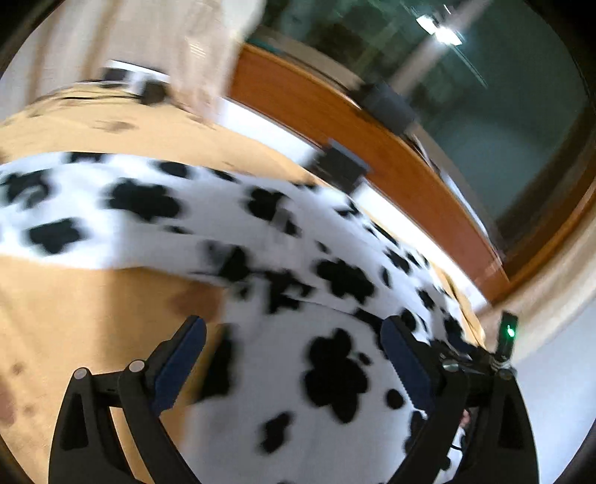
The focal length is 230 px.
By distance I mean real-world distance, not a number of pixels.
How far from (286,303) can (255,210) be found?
0.341ft

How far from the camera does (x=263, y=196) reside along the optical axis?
258 millimetres

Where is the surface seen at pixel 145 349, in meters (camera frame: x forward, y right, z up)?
(0.115, -0.095, -0.061)

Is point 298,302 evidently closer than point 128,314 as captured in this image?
No

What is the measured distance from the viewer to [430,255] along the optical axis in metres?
0.531

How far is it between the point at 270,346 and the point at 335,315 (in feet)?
0.257

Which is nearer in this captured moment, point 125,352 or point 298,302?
point 125,352

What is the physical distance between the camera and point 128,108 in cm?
24.5

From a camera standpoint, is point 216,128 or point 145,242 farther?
point 216,128

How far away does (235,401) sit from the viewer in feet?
0.389

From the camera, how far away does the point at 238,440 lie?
0.100m

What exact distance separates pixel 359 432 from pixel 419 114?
574 millimetres

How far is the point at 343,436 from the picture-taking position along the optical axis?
0.437ft

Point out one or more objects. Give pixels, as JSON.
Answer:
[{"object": "window", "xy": [484, 93]}, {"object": "tan cloth", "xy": [74, 316]}]

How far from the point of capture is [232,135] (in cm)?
35.2

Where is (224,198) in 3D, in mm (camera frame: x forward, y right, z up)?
(221, -70, 56)

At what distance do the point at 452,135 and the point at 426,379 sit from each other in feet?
1.934

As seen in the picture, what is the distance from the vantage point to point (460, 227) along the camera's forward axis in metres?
0.460
